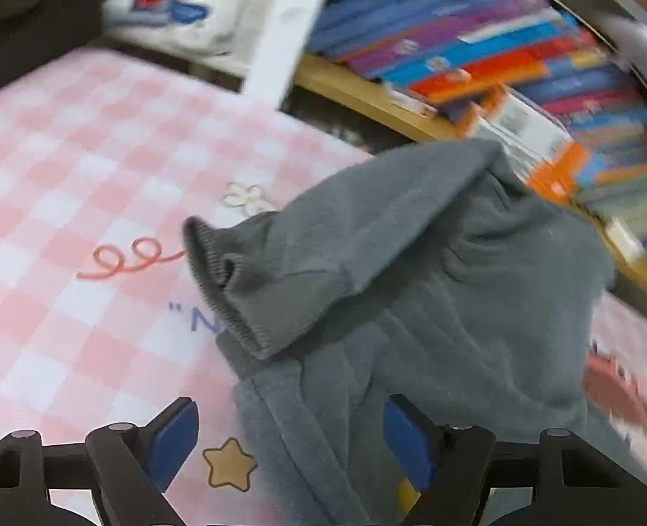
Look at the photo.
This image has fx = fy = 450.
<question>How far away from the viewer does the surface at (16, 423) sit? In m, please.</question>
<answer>~0.146 m.</answer>
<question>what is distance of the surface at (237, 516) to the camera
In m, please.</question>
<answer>~0.161 m.</answer>
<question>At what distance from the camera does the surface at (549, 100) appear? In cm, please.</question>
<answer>~43.9 cm.</answer>
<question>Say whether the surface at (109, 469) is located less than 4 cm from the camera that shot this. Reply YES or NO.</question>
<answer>NO.</answer>
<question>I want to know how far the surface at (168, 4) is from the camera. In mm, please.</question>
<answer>~400 mm.</answer>
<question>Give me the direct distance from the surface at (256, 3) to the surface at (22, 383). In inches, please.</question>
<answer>~16.1 in.</answer>
